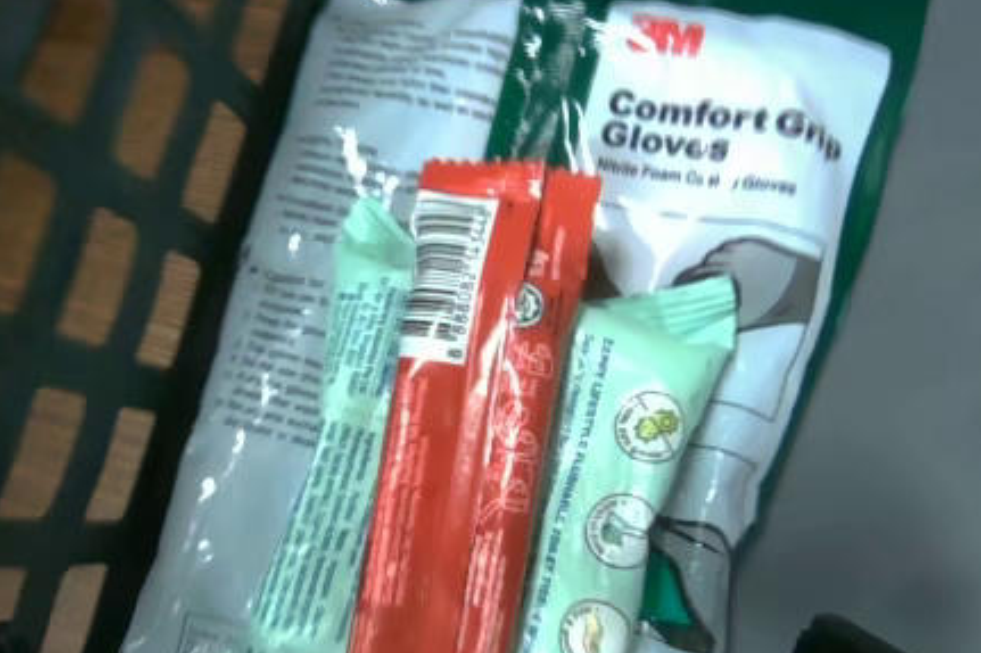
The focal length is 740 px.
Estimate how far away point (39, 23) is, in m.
0.122
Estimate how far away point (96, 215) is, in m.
0.141
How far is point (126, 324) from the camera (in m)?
0.153
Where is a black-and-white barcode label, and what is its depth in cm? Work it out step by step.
Pixel: (451, 224)
Opposite edges: (433, 360), (457, 196)
Span in pixels = sqrt((457 - 433)^2 + (360 - 196)^2) = 166 px
True span ≈ 3.1 cm
Depth = focal length * true span / span in pixels = 740 * 3.1 / 166 = 13.8 cm
